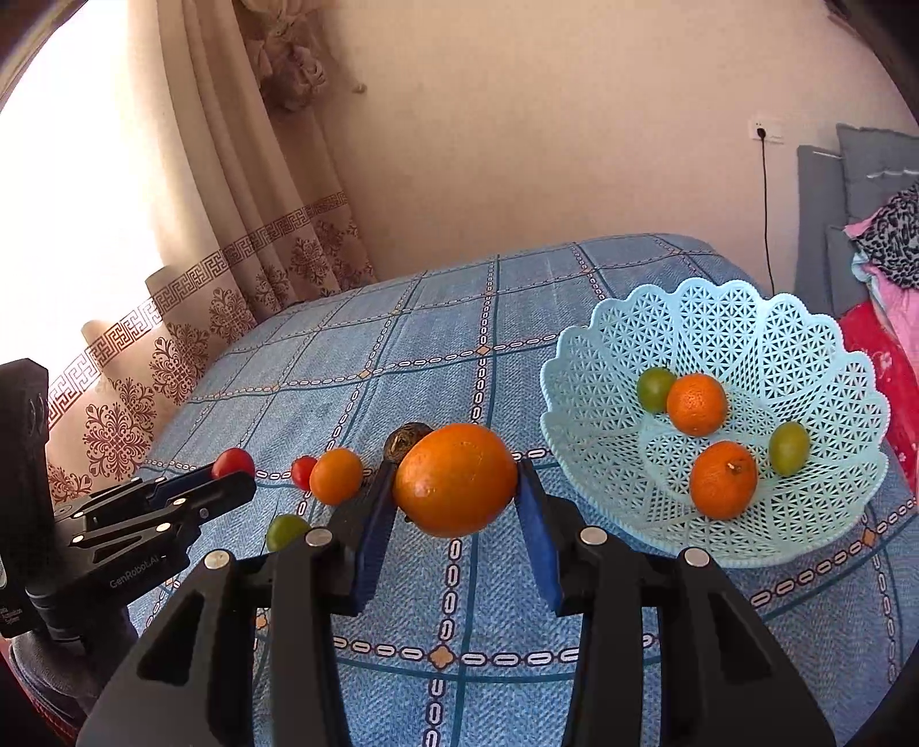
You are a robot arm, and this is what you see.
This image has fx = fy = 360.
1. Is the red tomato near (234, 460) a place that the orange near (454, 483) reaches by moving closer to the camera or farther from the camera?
Farther
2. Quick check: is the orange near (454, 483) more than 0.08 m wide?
No
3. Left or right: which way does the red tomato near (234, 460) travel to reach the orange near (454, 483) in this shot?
Right
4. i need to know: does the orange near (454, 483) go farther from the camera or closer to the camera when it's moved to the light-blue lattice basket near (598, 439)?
Farther
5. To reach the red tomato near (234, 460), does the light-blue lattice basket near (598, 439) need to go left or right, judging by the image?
Left
